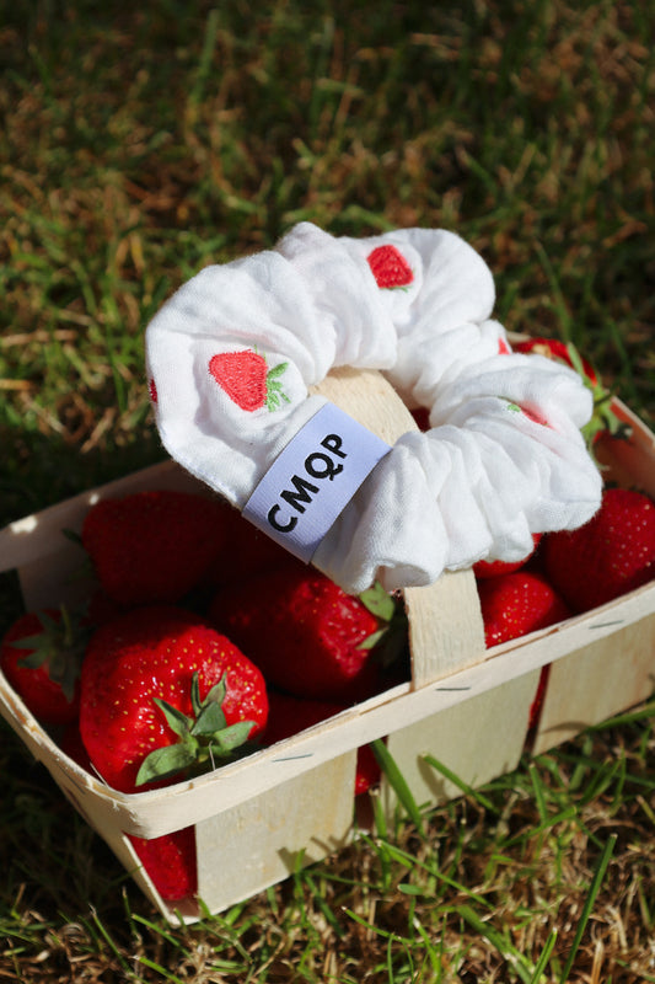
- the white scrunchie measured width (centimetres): 10.9
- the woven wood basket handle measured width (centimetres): 1.7
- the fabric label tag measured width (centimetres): 1.9
